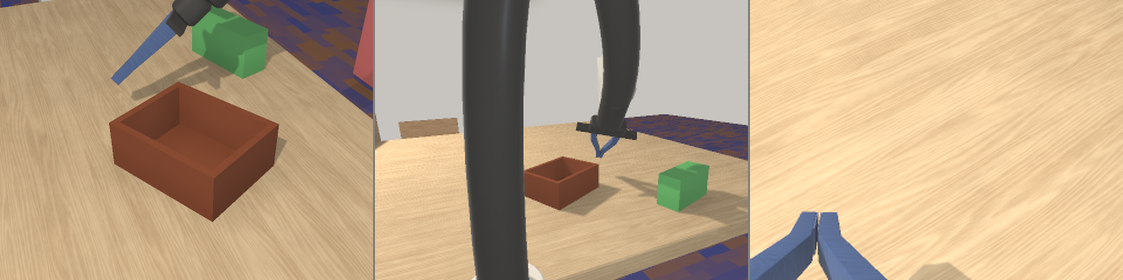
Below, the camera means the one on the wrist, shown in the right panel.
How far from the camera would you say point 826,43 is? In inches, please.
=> 12.2 inches.
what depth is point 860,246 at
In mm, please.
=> 213 millimetres.
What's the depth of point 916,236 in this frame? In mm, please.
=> 218 millimetres.
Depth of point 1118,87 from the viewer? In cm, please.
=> 29.1 centimetres.
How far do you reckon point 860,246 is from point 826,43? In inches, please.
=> 7.0 inches.
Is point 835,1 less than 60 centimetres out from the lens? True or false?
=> True.
